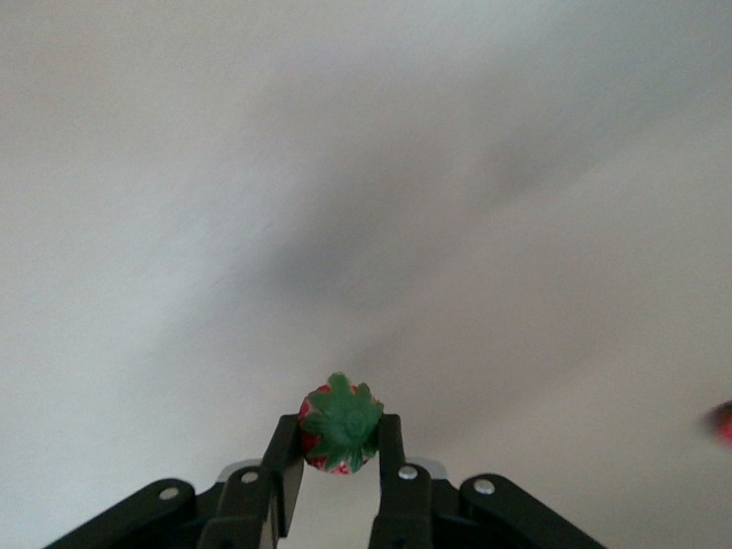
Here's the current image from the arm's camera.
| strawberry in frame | True. |
